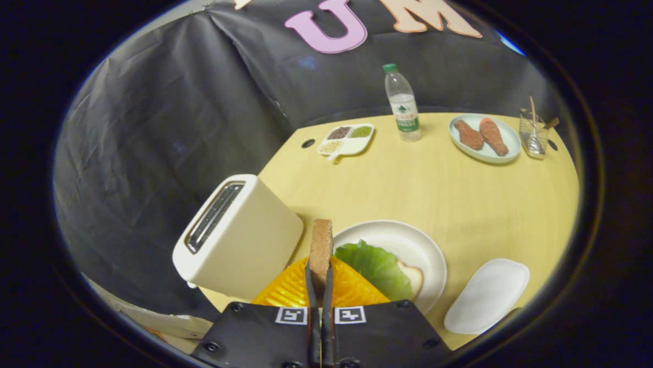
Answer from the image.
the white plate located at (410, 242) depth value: 23.6 centimeters.
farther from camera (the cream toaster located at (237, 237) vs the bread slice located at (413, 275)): The cream toaster.
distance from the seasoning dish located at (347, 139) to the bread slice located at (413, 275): 42.6 centimeters.
